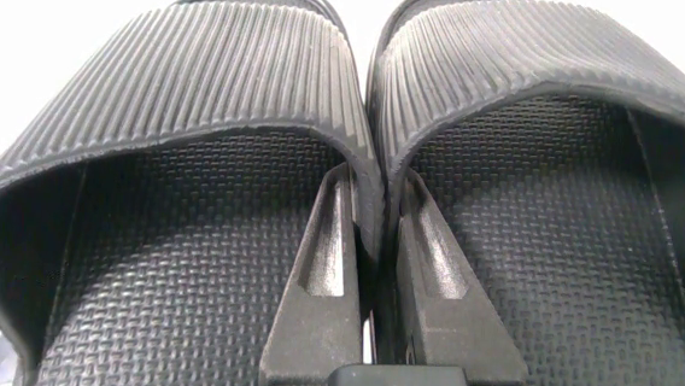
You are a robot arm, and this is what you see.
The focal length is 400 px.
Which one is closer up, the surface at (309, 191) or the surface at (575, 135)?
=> the surface at (309, 191)
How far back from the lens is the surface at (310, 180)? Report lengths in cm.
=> 11.2cm
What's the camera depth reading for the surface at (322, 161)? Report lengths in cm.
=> 11.1cm
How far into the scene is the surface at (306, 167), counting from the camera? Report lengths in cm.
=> 11.2cm
